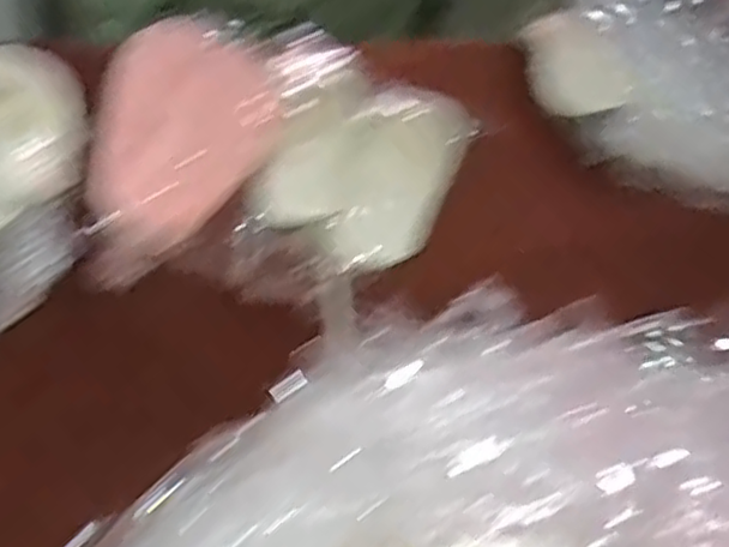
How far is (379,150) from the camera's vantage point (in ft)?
2.762

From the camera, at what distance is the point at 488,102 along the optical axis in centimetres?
91.2

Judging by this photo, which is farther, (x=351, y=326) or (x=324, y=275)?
(x=324, y=275)

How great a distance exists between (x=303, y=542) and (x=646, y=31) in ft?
2.166

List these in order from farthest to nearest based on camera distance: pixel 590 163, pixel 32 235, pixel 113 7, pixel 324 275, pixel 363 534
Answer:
pixel 113 7, pixel 590 163, pixel 324 275, pixel 32 235, pixel 363 534

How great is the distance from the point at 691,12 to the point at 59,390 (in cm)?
79.8

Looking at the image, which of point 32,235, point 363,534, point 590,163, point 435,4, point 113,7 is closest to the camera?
point 363,534

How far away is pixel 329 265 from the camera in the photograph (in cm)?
77.2

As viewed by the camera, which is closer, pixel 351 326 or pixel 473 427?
pixel 473 427

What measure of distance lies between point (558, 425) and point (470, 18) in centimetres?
157.9

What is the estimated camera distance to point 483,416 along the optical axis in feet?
1.872

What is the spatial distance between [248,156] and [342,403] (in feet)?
1.062

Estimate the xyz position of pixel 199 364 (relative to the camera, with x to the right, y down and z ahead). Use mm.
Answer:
(-146, 80, 723)

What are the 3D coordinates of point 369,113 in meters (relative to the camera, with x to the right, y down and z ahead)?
(0.006, -0.168, 0.857)

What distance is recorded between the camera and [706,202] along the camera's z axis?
2.718 feet

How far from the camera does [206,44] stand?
83.8cm

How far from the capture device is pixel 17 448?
2.227 feet

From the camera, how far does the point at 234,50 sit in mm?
846

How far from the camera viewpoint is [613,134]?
0.901m

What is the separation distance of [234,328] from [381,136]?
263mm

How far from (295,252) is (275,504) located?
0.286 metres

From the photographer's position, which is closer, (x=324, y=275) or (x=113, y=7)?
(x=324, y=275)

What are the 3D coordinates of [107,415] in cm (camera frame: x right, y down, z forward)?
(-22.3, 12.3, 70.6)
